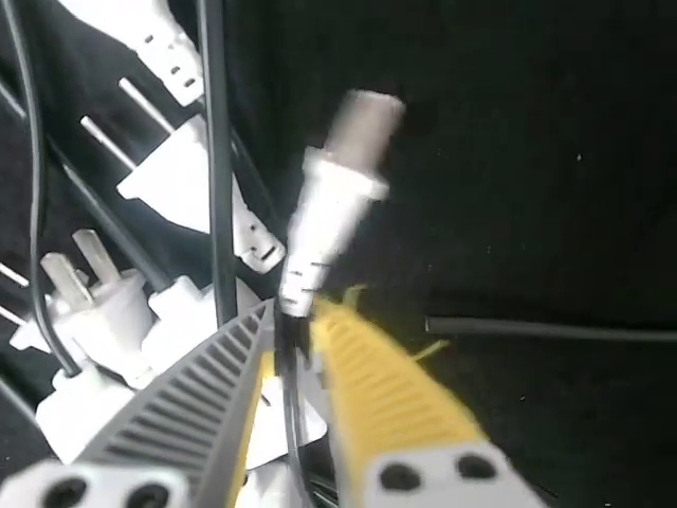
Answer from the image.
Q1. Is the surface at (182, 455) more in the foreground than the white plug at (330, 206)? Reply YES or NO.
A1. YES

Q2. Give an estimate of the distance between the white plug at (330, 206) and the surface at (157, 455). I need it in mm. Roughly is fine. Spell it out.
A2. Sixty-three millimetres

Q3. Tell me whether the surface at (628, 111) is closer to the camera than the surface at (617, 404). Reply YES or NO.
A3. YES

Q4. Find the depth of the surface at (450, 52). I need it in mm. Roughly is fine. Spell it out.
A4. One hundred seven millimetres

Q5. Please determine whether the surface at (157, 455) is closer to the camera than the surface at (178, 67). Reply YES or NO.
A5. YES

Q6. In this picture, how far from the camera is the surface at (222, 453) in mm? Roughly is fine. Spell it out.
A6. Eighty-four millimetres

